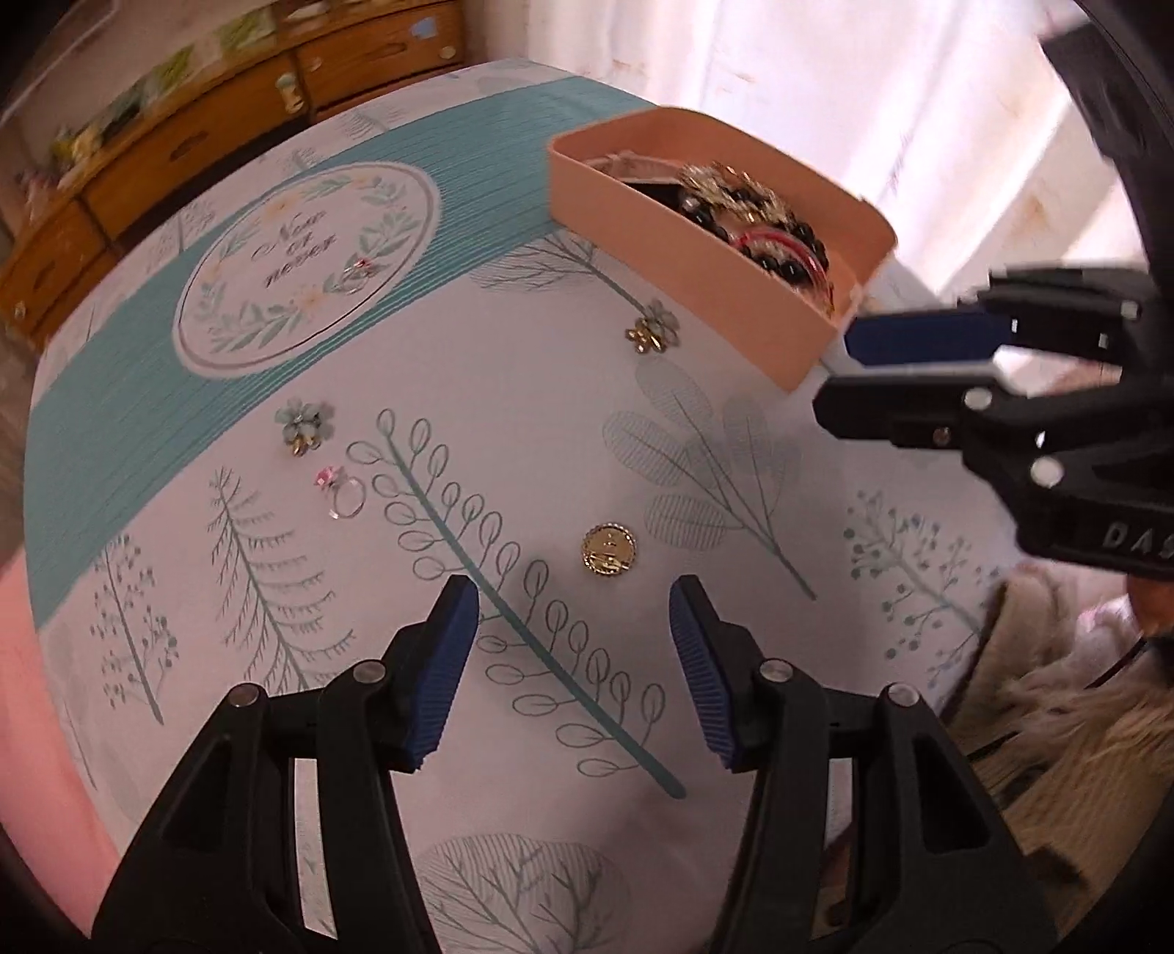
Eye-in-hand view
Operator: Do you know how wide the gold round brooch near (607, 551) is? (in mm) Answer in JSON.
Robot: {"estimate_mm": 21}
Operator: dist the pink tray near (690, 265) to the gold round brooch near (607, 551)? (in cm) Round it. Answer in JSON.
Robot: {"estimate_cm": 13}
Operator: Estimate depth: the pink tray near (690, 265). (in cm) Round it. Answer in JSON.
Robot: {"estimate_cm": 19}
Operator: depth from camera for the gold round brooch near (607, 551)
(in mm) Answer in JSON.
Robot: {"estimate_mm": 164}
